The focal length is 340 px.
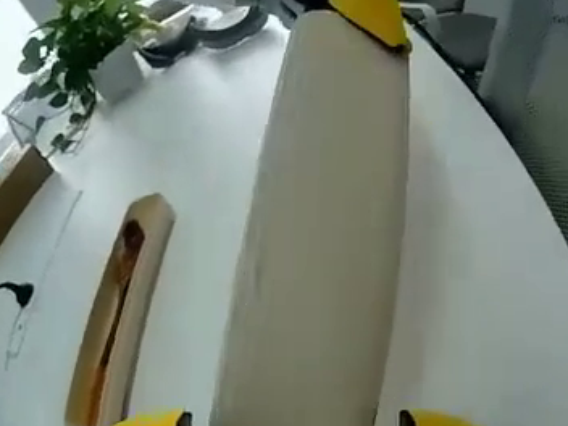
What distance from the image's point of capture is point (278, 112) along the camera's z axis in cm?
13.3

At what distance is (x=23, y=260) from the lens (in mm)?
473

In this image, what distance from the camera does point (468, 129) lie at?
0.25 meters

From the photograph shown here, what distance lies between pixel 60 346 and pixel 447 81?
1.600 ft

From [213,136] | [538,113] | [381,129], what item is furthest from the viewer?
[213,136]

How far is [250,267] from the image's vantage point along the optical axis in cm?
11.1

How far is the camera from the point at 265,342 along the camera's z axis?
0.10 metres

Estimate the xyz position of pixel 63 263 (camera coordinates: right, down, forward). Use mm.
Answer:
(-296, 57, 384)

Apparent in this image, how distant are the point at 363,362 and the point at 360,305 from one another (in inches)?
0.72

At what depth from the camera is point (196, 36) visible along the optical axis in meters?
0.64

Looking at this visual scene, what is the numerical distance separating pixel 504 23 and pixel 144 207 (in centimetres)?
37.0

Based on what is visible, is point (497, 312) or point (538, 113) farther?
point (538, 113)

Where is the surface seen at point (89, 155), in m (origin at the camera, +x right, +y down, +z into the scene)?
(-0.398, -0.128, 0.614)

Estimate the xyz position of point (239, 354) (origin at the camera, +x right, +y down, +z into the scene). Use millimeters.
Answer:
(-15, 44, 100)

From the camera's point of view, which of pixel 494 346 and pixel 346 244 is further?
pixel 494 346

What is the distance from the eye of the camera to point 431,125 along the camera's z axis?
0.27m

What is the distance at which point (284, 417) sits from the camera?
0.09 metres

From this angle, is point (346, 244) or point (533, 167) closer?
point (346, 244)

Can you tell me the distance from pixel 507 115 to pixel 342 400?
0.27m

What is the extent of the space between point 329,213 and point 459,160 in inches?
6.85

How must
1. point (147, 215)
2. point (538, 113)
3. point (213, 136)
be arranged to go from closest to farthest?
point (538, 113), point (147, 215), point (213, 136)

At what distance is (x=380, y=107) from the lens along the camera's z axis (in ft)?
0.43

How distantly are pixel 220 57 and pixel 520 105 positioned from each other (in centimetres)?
58.1
